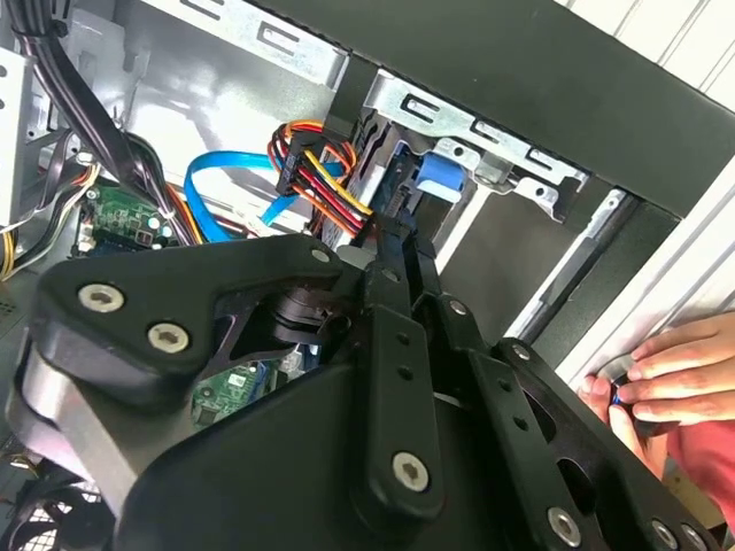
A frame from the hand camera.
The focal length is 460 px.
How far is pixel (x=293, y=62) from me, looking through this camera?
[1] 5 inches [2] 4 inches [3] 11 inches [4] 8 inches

[1] 5 inches

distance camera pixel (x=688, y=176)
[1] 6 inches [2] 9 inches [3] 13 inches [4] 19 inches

[1] 6 inches

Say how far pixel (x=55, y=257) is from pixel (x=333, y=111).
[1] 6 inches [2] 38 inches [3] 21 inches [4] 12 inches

[4] 12 inches

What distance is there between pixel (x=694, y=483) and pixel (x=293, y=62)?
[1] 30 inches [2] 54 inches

[1] 30 inches

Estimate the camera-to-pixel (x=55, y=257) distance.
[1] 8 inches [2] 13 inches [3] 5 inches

[2] 13 inches

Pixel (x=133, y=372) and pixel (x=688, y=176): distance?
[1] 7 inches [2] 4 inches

[1] 7 inches

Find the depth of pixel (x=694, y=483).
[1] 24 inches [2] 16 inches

[1] 24 inches

